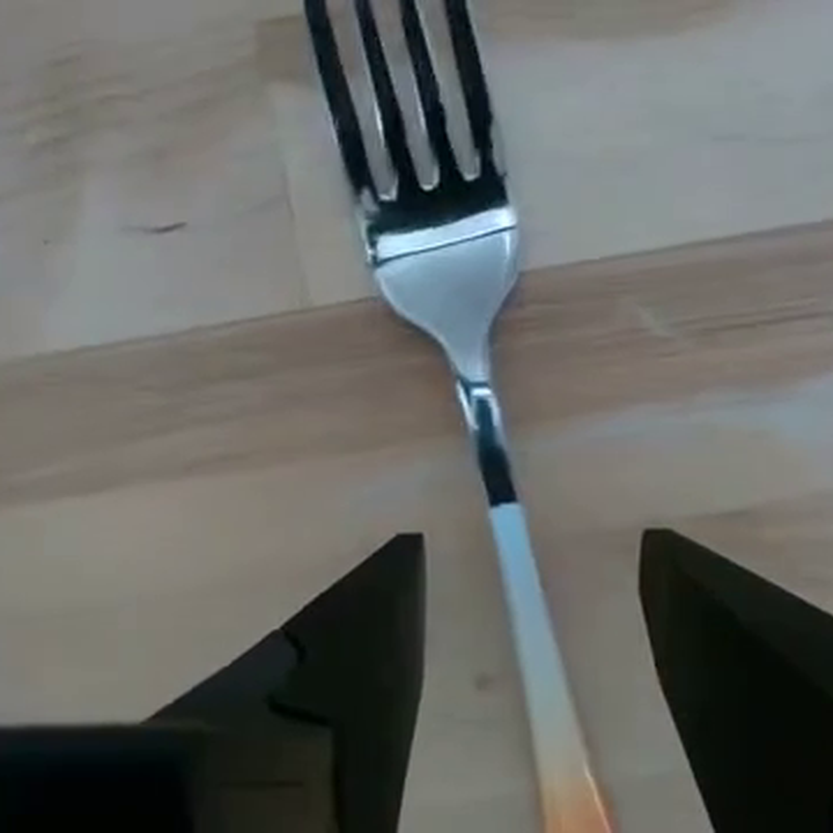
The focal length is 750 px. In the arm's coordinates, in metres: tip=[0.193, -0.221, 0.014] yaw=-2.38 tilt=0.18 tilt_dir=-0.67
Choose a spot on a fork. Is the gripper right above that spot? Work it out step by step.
Fork: at (438, 218)
Where the gripper would land: (519, 516)
Offset right in the image ≈ -0.014 m
Offset up in the image ≈ 0.051 m
Image right, in the arm's axes = (cos(yaw), sin(yaw)) = (cos(-2.38), sin(-2.38)) = (-0.724, -0.690)
Image up, in the arm's axes = (-sin(yaw), cos(yaw)) = (0.690, -0.724)
Move = offset right × image right + offset up × image up = -0.014 × (-0.724, -0.690) + 0.051 × (0.690, -0.724) = (0.045, -0.027) m
New position = tip + move = (0.193, -0.221) + (0.045, -0.027) = (0.238, -0.248) m
Distance to move = √(0.045² + (-0.027)²) = 0.052 m
Lined up (within 0.02 m)? 0.052 ≥ 0.02, so no
